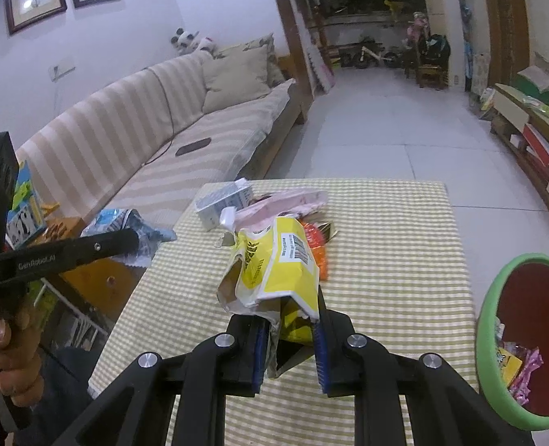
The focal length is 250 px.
Depth reading at the crumpled yellow bag seen at (276, 271)? Tell me briefly. Roughly 10 centimeters from the viewpoint.
which of pixel (453, 142) and the blue wrapper seen at (129, 222) does the camera see from farther away
Answer in a sentence. Pixel (453, 142) is further.
Depth of pixel (287, 265) from the viewer? Tell me briefly. Somewhere near 11 centimeters.
Depth to pixel (404, 112), please. Tell me briefly. 175 centimeters or so.
